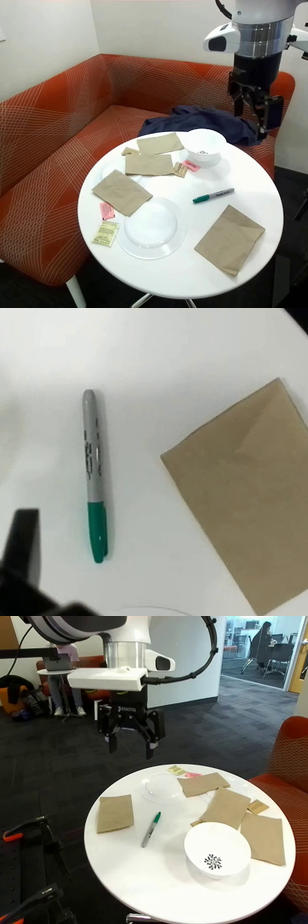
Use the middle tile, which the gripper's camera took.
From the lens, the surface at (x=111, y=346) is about 40.1 centimeters away.
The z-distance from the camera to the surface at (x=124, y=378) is 40.6 centimeters.
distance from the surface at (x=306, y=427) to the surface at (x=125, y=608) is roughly 20.4 centimeters
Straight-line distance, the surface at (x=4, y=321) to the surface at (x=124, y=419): 11.8 centimeters.
